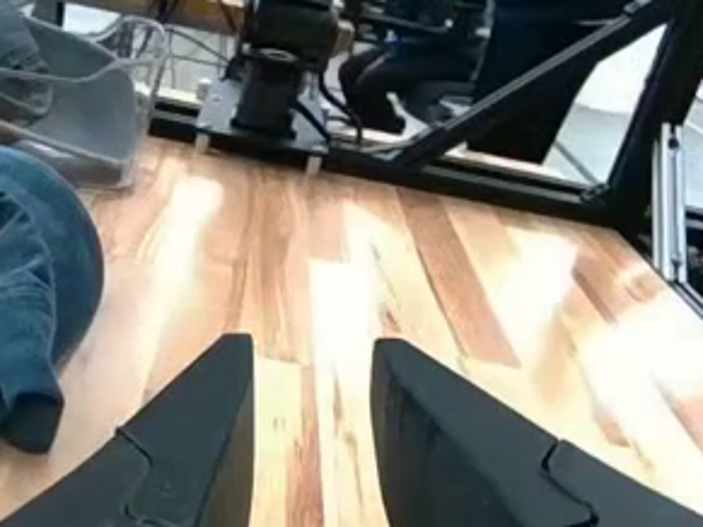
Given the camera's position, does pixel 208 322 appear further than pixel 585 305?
No

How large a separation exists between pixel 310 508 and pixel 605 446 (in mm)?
187

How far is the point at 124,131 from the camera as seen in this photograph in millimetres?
573

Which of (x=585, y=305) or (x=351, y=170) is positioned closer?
(x=585, y=305)

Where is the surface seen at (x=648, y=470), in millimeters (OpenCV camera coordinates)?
(154, 108, 435)

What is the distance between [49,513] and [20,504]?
27.0cm

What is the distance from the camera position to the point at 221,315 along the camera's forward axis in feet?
1.53

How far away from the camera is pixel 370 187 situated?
0.75 meters

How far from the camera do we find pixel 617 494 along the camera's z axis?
0.07 metres

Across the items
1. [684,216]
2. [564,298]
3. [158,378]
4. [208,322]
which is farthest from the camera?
[684,216]

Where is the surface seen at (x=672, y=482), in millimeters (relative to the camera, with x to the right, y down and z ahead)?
(164, 113, 429)

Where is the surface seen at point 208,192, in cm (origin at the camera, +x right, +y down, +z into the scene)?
(-11.9, -5.9, 63.6)

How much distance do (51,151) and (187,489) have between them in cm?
54.8

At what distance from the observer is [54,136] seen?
556 mm

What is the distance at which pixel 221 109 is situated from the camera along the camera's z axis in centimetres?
76.9

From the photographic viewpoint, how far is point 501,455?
0.237 feet

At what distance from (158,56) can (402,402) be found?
0.55 m

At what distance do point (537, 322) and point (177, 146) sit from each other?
36.6 centimetres

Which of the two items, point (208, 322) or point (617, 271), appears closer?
point (208, 322)

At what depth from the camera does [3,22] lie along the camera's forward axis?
1.775ft

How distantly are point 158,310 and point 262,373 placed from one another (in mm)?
78

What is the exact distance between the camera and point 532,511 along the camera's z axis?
6.3 centimetres

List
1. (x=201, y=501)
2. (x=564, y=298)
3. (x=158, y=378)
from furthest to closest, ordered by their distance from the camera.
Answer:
(x=564, y=298), (x=158, y=378), (x=201, y=501)
